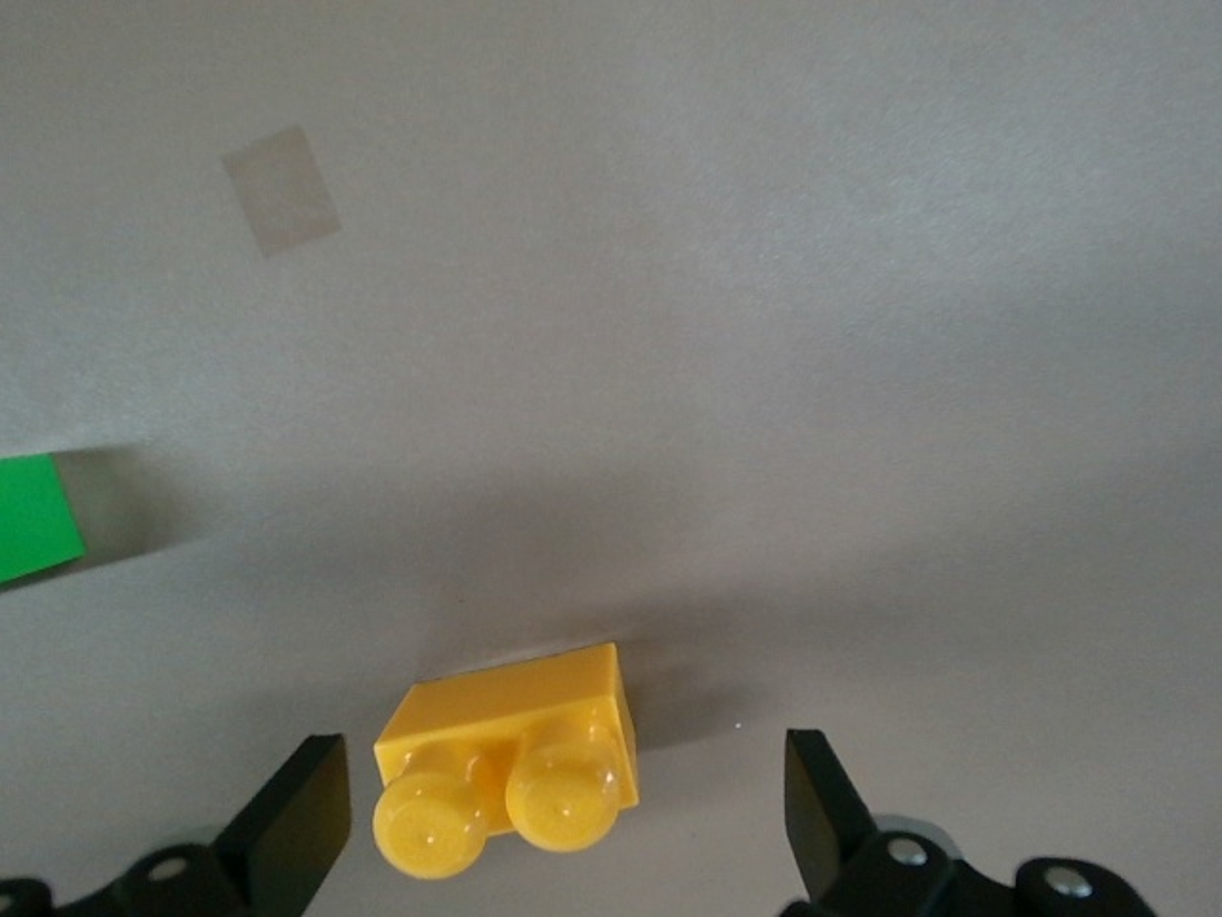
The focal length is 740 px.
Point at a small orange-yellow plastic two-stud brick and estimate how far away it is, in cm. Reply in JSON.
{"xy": [524, 746], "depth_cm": 18.0}
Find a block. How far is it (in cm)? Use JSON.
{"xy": [41, 535], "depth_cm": 19.9}
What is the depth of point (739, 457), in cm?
21.2
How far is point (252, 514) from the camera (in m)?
0.211
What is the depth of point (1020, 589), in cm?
21.8
